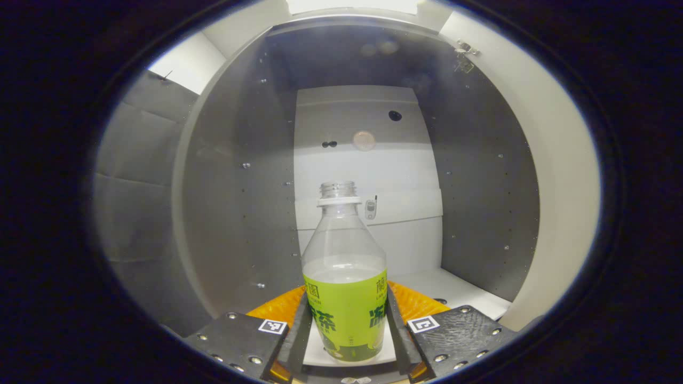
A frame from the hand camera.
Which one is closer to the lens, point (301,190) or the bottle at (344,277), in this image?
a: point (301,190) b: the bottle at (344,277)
b
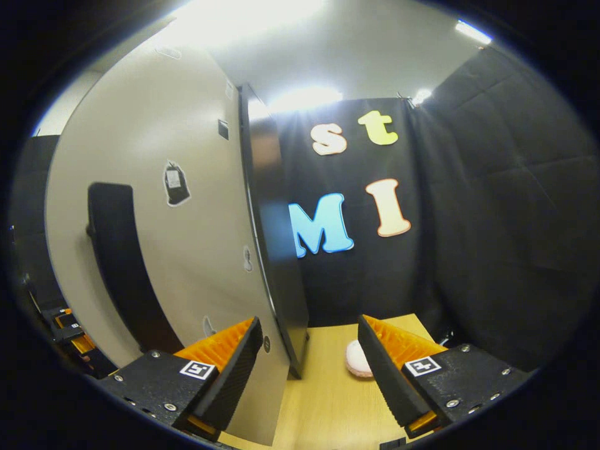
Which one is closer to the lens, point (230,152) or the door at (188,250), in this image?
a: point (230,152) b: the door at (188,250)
b
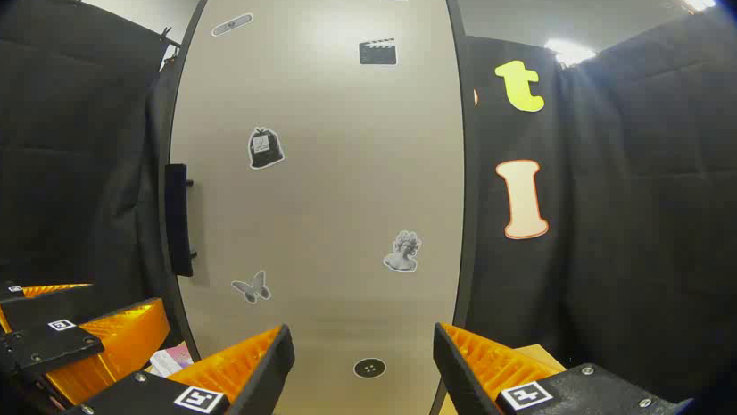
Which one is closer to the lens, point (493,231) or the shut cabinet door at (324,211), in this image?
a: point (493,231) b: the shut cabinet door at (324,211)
b
